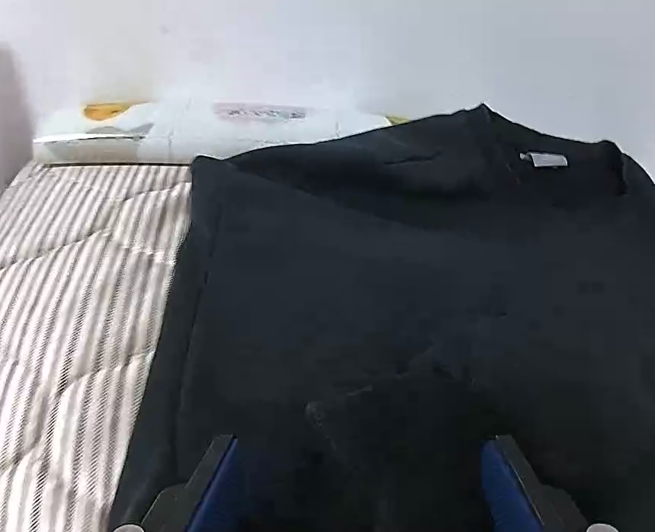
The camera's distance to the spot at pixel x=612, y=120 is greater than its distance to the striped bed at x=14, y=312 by 0.176 meters.
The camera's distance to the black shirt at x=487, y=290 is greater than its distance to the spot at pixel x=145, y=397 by 0.081 meters.
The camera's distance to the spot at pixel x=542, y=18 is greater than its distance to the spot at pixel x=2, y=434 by 0.166 meters.
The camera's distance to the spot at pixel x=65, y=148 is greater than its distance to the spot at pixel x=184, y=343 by 0.120 meters.
